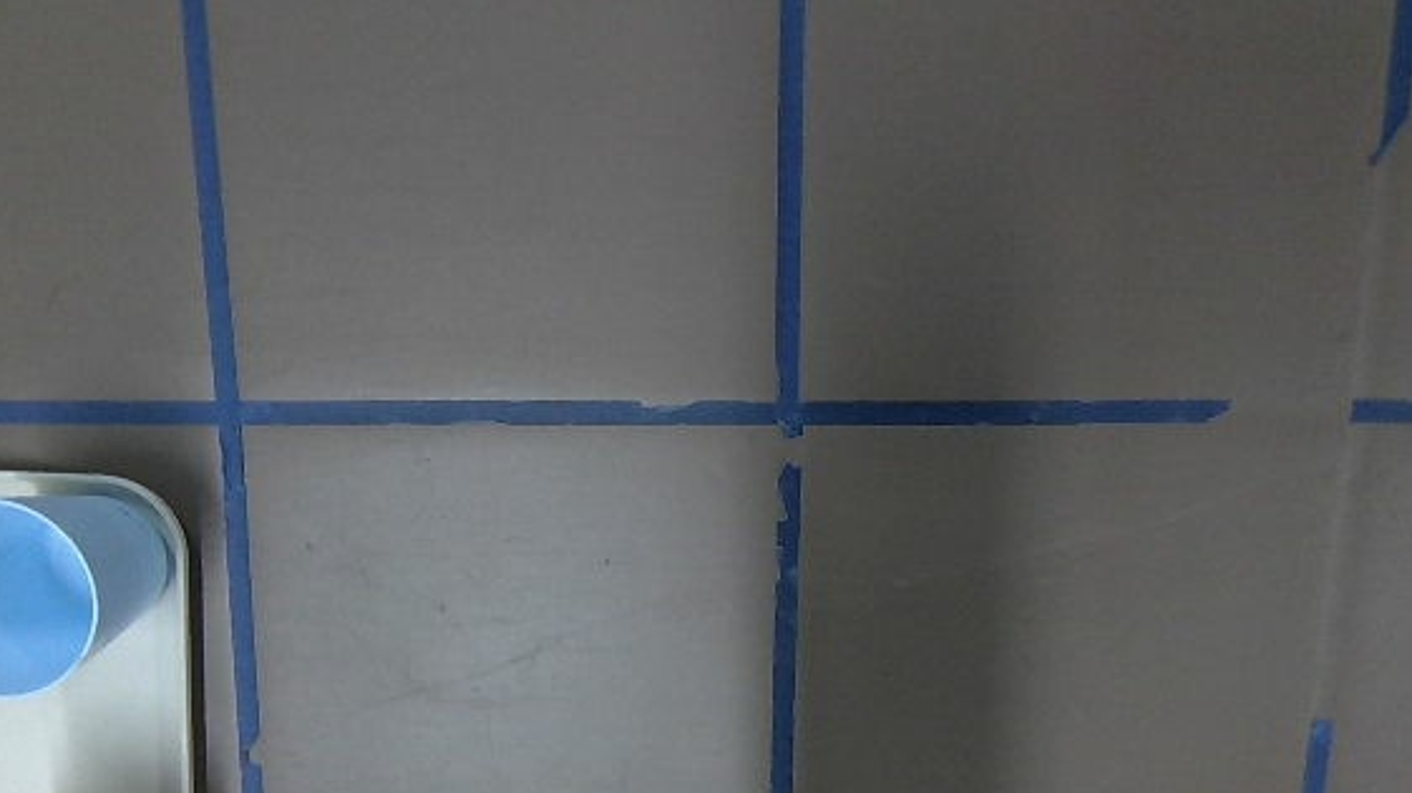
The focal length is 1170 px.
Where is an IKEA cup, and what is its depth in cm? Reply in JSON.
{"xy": [13, 590], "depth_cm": 48.4}
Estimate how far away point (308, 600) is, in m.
0.52
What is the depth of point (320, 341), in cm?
49.4
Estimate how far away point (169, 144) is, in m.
0.48
